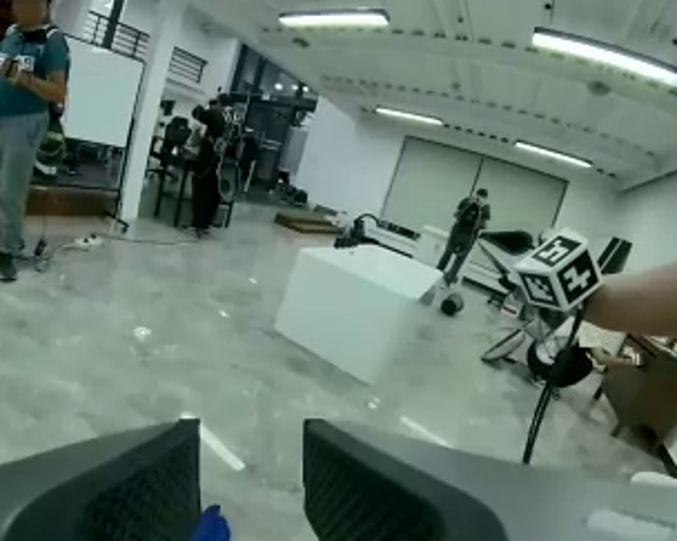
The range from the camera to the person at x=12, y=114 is 113.9cm.
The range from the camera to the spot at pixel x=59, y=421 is 82.1cm.
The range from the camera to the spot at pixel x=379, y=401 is 176.3cm.
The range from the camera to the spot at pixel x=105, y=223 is 277.9cm.
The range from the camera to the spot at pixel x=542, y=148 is 474.4cm.
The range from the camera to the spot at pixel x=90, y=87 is 212.3cm.
